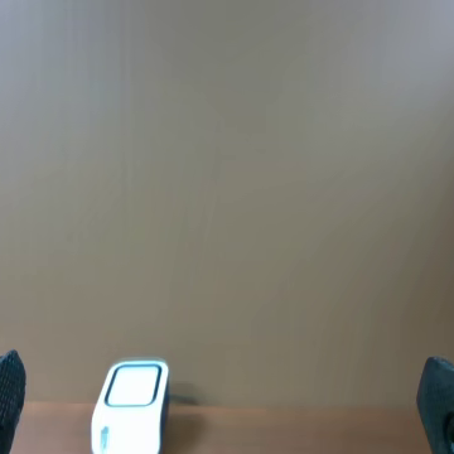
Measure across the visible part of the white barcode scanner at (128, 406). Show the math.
Real size ≈ 9.3 cm
Endpoints: (96, 406), (167, 406)
Size in the image = 167 − 96 = 71 px
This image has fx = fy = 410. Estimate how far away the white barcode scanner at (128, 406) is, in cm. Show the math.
Distance from the camera = focal length × real size ÷ size in the image = 410 × 9.3 ÷ 71 = 53.7 cm
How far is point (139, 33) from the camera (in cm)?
60.4
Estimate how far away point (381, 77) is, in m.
0.573
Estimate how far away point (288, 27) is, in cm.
57.8
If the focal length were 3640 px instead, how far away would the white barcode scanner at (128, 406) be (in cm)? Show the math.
Distance from the camera = focal length × real size ÷ size in the image = 3640 × 9.3 ÷ 71 = 476.8 cm
